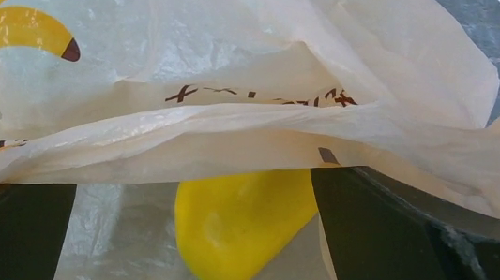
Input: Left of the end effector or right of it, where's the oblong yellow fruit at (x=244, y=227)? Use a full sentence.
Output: Aligning the TCP with the oblong yellow fruit at (x=244, y=227) requires a shift to the right.
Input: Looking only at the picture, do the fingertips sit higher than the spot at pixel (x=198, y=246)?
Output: Yes.
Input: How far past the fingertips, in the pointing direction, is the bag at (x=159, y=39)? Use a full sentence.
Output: The forward offset of the bag at (x=159, y=39) from the gripper's fingertips along the gripper's pointing direction is 0.8 centimetres.
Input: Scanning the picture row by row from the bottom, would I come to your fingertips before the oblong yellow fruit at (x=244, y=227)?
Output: No.
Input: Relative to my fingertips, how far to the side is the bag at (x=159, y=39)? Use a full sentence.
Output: The lateral shift required before the jaws line up with the bag at (x=159, y=39) is 1.0 centimetres to the left.
